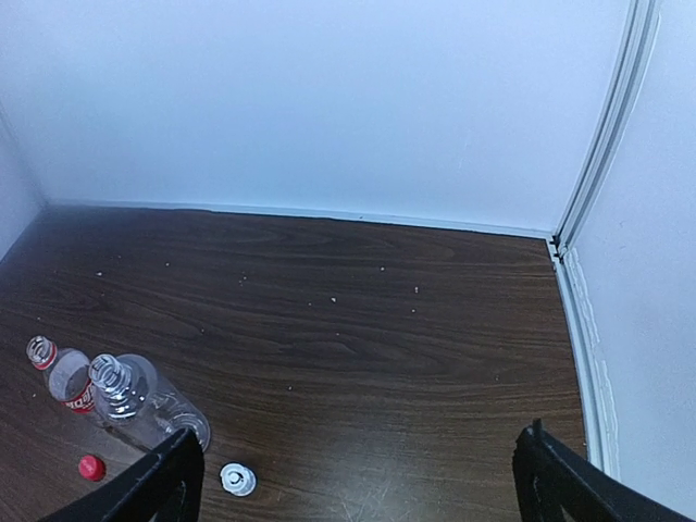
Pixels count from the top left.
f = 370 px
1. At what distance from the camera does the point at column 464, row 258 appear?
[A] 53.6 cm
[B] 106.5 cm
A
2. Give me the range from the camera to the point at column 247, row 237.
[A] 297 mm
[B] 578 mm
B
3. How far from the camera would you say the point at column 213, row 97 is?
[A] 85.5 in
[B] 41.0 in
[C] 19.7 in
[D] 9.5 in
C
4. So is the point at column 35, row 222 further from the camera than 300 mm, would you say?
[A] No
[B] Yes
B
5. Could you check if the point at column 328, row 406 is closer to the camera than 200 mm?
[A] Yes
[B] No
B
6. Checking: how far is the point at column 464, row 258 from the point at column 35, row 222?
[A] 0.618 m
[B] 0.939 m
B
